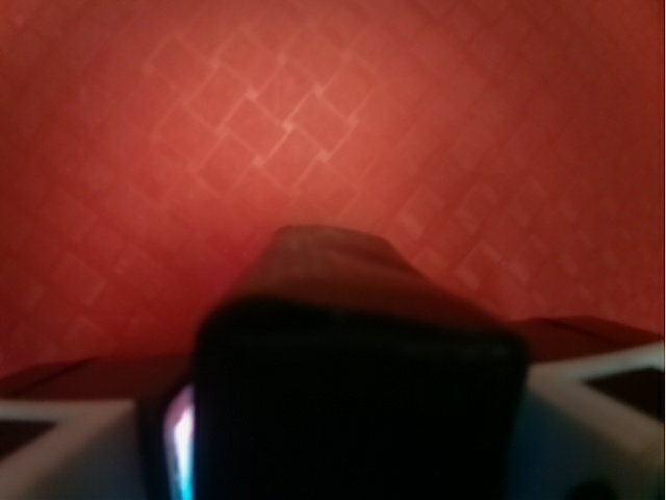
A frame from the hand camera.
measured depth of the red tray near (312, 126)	0.064m
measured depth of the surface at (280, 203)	0.065m
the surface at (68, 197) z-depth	0.061m
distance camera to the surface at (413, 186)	0.068m
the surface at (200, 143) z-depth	0.062m
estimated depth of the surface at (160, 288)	0.064m
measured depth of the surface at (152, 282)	0.064m
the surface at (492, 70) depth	0.067m
